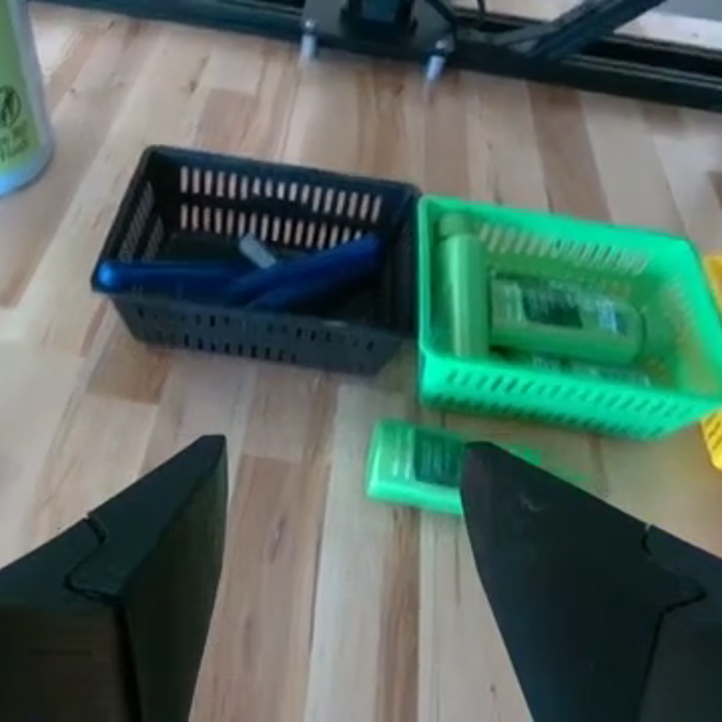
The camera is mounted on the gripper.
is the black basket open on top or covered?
The black basket is open on top.
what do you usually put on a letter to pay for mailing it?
a postage stamp
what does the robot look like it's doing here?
It seems to be sorting items into baskets by colour.
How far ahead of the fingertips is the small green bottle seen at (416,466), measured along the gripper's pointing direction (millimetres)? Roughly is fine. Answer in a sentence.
Measured along the approach axis, the fingertips are short of the small green bottle seen at (416,466) by 167 mm.
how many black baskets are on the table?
There is one black basket.
